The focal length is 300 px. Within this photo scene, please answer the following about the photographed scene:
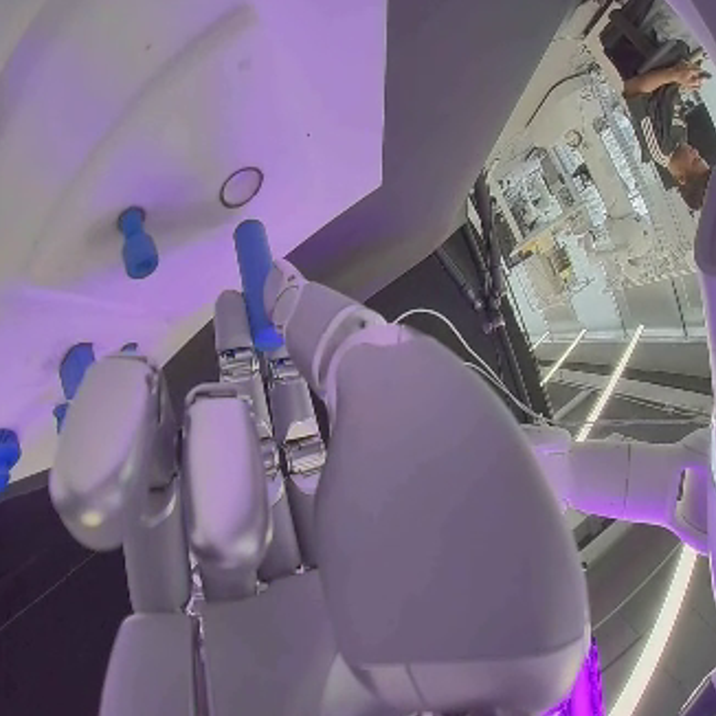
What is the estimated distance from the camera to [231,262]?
176mm

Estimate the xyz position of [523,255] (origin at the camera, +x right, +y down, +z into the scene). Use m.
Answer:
(1.841, -0.940, 2.967)

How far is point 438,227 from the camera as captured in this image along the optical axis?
0.471 meters

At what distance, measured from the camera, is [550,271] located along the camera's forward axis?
303.1 cm

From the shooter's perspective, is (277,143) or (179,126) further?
(277,143)

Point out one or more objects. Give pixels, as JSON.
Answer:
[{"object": "blue peg", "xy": [251, 273]}, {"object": "board", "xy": [36, 62]}]

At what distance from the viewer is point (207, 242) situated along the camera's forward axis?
14.2cm

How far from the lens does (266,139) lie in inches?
4.45

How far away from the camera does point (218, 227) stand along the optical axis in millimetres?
137

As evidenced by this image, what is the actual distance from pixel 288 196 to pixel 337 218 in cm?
7.5

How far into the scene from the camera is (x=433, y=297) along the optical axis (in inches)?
26.63

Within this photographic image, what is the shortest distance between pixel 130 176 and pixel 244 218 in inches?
2.83

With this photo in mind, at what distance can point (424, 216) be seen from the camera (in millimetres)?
373

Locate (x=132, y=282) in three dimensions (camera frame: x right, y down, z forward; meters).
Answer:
(-0.111, -0.032, 0.121)

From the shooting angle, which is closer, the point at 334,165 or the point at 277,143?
the point at 277,143

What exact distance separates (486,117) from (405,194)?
0.313 ft

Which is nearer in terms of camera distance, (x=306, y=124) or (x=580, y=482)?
(x=306, y=124)

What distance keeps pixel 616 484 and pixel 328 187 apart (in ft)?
1.445
